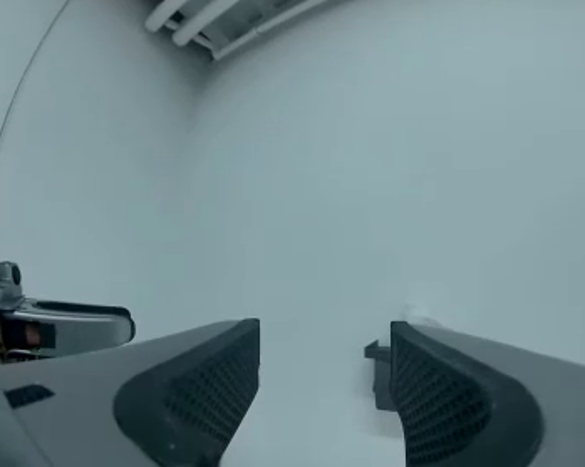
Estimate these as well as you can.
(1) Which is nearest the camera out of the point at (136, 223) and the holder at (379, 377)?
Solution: holder at (379, 377)
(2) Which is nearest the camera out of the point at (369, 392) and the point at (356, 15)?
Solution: point at (369, 392)
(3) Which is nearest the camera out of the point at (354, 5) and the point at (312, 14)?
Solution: point at (354, 5)
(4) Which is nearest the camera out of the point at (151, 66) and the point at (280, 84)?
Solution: point at (280, 84)
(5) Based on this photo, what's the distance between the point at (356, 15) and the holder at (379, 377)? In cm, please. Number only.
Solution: 132.2
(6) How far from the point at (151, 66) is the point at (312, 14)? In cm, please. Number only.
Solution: 94.5
